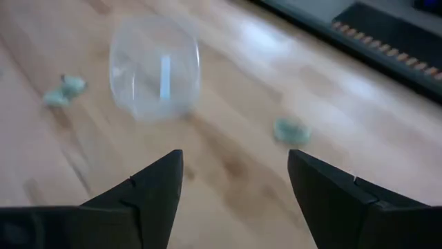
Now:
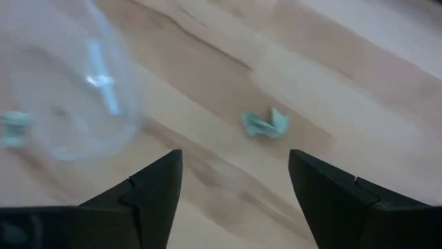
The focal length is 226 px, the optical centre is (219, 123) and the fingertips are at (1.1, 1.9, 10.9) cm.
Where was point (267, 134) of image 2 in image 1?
[292, 139]
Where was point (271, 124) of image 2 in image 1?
[296, 133]
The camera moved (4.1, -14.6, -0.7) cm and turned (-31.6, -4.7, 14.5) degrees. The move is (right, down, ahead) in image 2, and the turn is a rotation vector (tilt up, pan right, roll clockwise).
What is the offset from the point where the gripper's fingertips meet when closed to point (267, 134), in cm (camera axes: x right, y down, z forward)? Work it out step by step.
Same point in image 1: (292, 139)
Lens distortion: small
Corrected for the turn = (292, 139) rotated by (31.6, 4.7, -14.5) degrees = (311, -22)
Parallax in y = -22 - 134 = -156 px
Pixels from centre = -22 - 123 = -145 px
Depth = (focal length · move down - pixels from centre · move ahead) / parallax = (226 · (-14.6) - (-145) · (-0.7)) / (-156) = (-3299.6 - 101.5) / (-156) = -3401.1 / (-156) = 21.8 cm
Right of the camera = (x - centre x) · depth / focal length = (267 - 219) · 21.8 / 226 = 4.6 cm
Down from the camera = (y - centre y) · depth / focal length = (134 - 123) · 21.8 / 226 = 1.1 cm
From the fingertips = (right, down, depth) - fingertips = (4.6, 1.1, 21.8) - (1.1, 1.9, 10.9) = (3.5, -0.8, 10.9) cm
Between the fingers? no
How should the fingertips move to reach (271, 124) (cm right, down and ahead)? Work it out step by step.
Same point in image 1: (296, 133)
Lens distortion: small
Corrected for the turn = (296, 133) rotated by (31.6, 4.7, -14.5) degrees = (315, -32)
Parallax in y = -32 - 124 = -156 px
Pixels from centre = -32 - 123 = -155 px
Depth = (focal length · move down - pixels from centre · move ahead) / parallax = (226 · (-14.6) - (-155) · (-0.7)) / (-156) = (-3299.6 - 108.5) / (-156) = -3408.1 / (-156) = 21.8 cm
Right of the camera = (x - centre x) · depth / focal length = (271 - 219) · 21.8 / 226 = 5.0 cm
Down from the camera = (y - centre y) · depth / focal length = (124 - 123) · 21.8 / 226 = 0.1 cm
From the fingertips = (right, down, depth) - fingertips = (5.0, 0.1, 21.8) - (1.1, 1.9, 10.9) = (3.9, -1.8, 10.9) cm
Between the fingers? no
